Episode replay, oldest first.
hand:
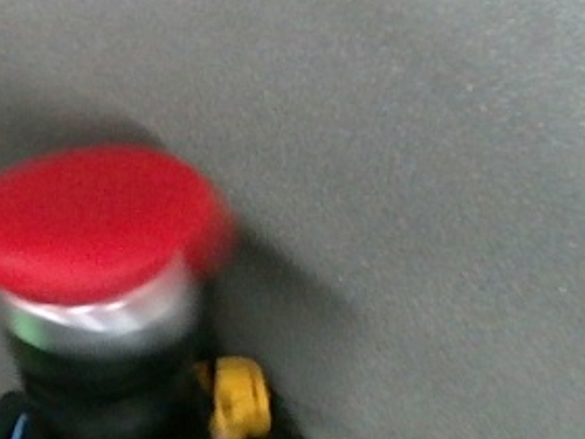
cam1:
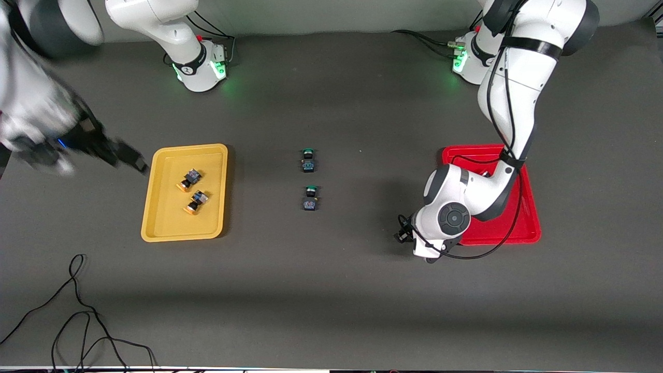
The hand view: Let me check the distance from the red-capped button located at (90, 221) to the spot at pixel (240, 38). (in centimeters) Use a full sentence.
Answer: The Euclidean distance from the red-capped button located at (90, 221) to the spot at pixel (240, 38) measures 4.0 cm.
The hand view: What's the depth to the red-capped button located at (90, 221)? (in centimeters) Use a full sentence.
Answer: The camera sees the red-capped button located at (90, 221) at a depth of 9.9 cm.
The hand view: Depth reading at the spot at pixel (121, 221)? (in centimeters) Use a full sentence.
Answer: From where the picture was taken, the spot at pixel (121, 221) is about 10.0 cm away.
